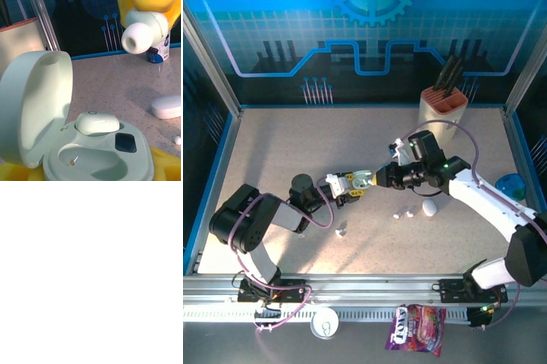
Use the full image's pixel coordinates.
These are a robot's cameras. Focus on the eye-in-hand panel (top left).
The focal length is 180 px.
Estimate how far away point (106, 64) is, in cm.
61.3
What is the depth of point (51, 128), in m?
0.09
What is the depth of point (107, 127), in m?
0.08
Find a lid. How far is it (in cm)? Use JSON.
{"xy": [32, 105], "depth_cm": 7.2}
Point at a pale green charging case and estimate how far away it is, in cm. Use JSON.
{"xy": [99, 161], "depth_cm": 6.6}
